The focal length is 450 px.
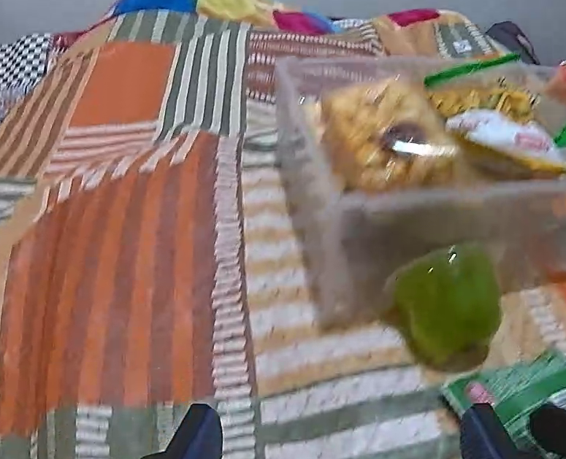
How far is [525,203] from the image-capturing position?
0.18m

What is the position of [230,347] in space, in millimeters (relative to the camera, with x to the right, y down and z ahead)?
(-27, 58, 219)

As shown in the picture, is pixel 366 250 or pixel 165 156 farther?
pixel 165 156

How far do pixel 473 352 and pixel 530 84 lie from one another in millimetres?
188

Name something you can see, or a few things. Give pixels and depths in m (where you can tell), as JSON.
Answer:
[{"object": "green jelly cup", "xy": [449, 309], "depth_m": 0.180}, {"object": "clear plastic box", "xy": [496, 222]}, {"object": "bed", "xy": [109, 262], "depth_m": 0.255}, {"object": "green snack packet", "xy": [532, 390], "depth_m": 0.154}]

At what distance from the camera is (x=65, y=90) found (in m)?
0.53

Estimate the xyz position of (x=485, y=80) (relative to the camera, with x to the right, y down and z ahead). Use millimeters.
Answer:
(130, -104, 266)

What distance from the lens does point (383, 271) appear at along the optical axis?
0.657ft

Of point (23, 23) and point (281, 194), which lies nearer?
point (281, 194)

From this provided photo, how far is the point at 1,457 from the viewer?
19.8 centimetres

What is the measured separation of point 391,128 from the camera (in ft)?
0.62

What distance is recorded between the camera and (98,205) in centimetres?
29.8

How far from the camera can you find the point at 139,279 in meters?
0.25

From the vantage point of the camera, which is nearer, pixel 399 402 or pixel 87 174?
pixel 399 402

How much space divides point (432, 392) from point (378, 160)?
0.340 ft

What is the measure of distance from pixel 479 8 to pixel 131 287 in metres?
1.78

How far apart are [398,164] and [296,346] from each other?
0.323ft

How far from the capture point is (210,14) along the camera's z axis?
0.71 metres
